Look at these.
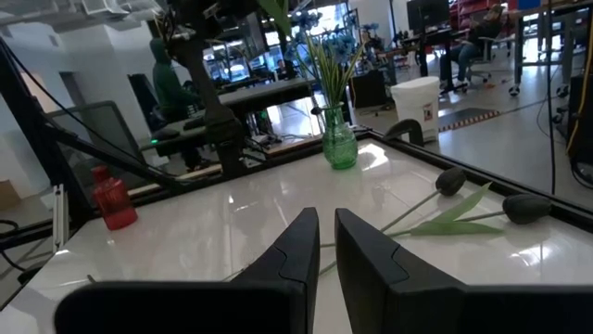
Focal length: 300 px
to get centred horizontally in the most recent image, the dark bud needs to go left.
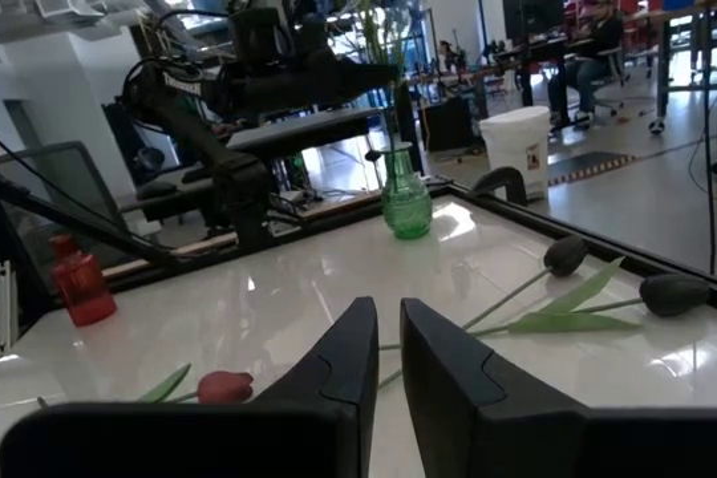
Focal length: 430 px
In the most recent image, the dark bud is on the right.
